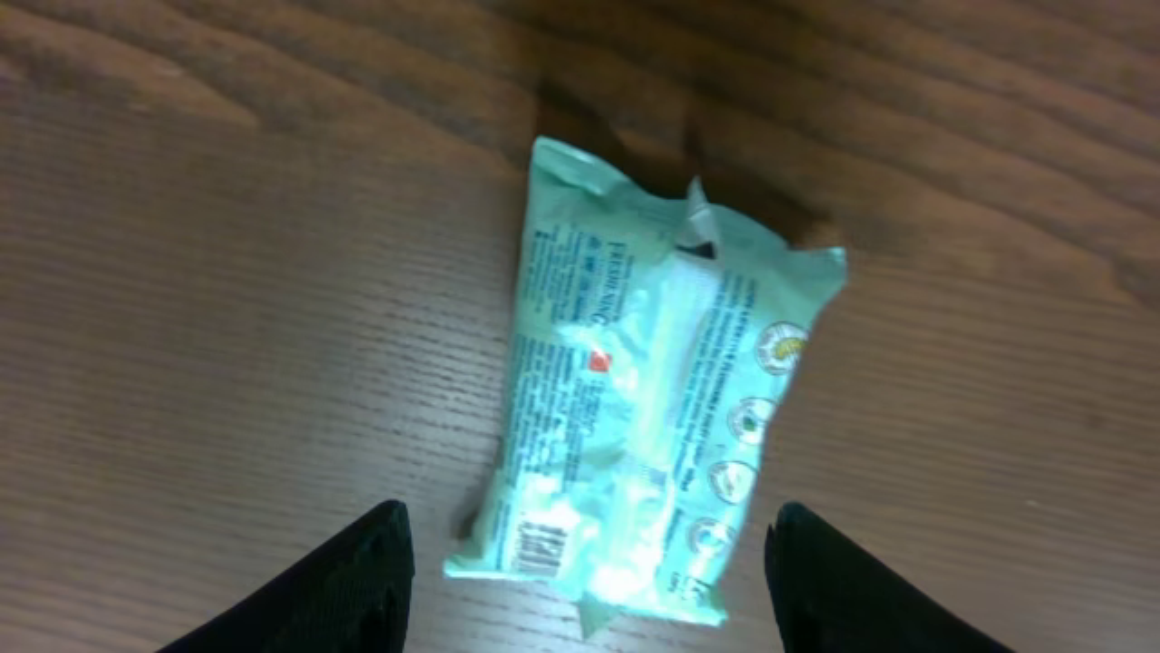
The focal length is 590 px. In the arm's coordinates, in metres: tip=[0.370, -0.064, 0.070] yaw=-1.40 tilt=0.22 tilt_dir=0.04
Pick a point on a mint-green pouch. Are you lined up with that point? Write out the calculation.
Mint-green pouch: at (671, 300)
Where the gripper would land: (575, 411)
Offset right in the picture: about 0.021 m
Offset up in the picture: about 0.029 m
Picture right, in the arm's axes = (cos(yaw), sin(yaw)) = (cos(-1.40), sin(-1.40)) = (0.170, -0.985)
Picture up, in the arm's axes = (-sin(yaw), cos(yaw)) = (0.985, 0.170)
Move = offset right * picture right + offset up * picture up = 0.021 * (0.170, -0.985) + 0.029 * (0.985, 0.170) = (0.032, -0.016) m
New position = tip + move = (0.370, -0.064) + (0.032, -0.016) = (0.402, -0.080) m
Distance to move = sqrt(0.032^2 + (-0.016)^2) = 0.036 m
Lined up (within 0.02 m)? 0.036 >= 0.02, so no
